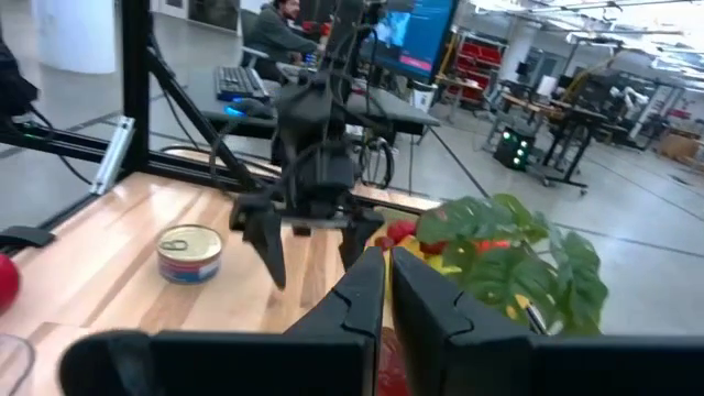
What's farther from the viewpoint: pixel (x=186, y=285) or pixel (x=633, y=191)? The farther one is pixel (x=633, y=191).
what depth is pixel (x=95, y=61) at The depth is 349 cm.
how far away is pixel (x=140, y=34) from the camera in this shot I'd say 59 cm.
Of pixel (x=281, y=43) and pixel (x=586, y=227), which sits deeper in the scene? The farther one is pixel (x=586, y=227).
From the camera, how far is pixel (x=140, y=105)? Maybe 65 cm.
Determine the distance from pixel (x=140, y=105) to pixel (x=586, y=227). 399 cm
